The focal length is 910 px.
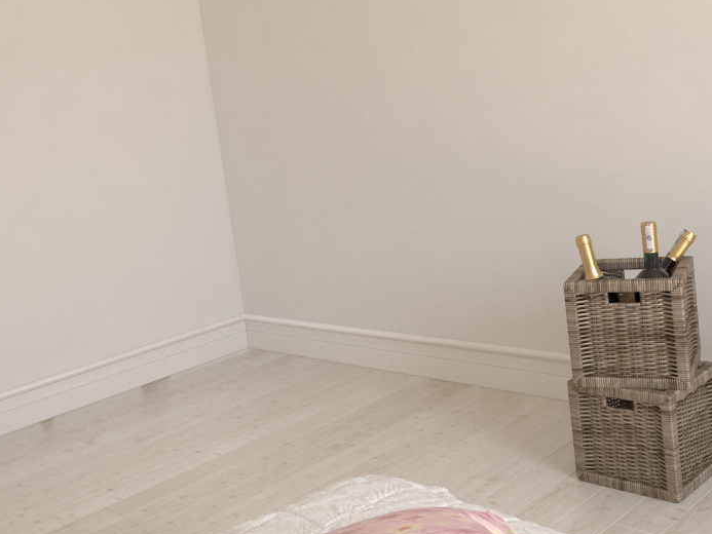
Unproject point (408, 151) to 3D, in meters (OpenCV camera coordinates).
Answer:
(0.19, -0.41, 3.24)

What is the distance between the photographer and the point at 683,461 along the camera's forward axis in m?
2.26

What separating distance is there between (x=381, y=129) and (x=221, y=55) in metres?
0.96

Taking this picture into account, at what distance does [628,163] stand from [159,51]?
6.71 ft

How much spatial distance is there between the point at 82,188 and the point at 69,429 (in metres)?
0.93

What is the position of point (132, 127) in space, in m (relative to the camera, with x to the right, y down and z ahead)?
(-0.92, -0.57, 3.68)

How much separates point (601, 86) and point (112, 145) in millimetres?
1956

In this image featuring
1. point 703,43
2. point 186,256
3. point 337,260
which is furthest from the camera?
point 186,256

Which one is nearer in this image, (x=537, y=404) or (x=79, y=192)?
(x=537, y=404)

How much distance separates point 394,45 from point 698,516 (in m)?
1.81

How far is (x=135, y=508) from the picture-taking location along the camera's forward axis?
8.41 ft

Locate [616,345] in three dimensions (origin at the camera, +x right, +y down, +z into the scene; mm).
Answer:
(636, 190, 2254)

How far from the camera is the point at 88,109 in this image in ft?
11.6

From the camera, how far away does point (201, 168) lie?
12.9ft

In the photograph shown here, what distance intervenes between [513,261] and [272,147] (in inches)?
48.3

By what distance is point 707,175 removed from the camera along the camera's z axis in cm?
251

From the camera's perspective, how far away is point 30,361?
3.42 m

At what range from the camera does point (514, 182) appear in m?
2.95

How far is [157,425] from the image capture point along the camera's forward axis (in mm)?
3235

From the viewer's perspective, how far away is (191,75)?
3.87 metres

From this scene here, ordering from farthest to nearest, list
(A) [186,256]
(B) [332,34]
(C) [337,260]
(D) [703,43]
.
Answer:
(A) [186,256]
(C) [337,260]
(B) [332,34]
(D) [703,43]

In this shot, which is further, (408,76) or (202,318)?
(202,318)

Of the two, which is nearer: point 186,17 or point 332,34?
point 332,34
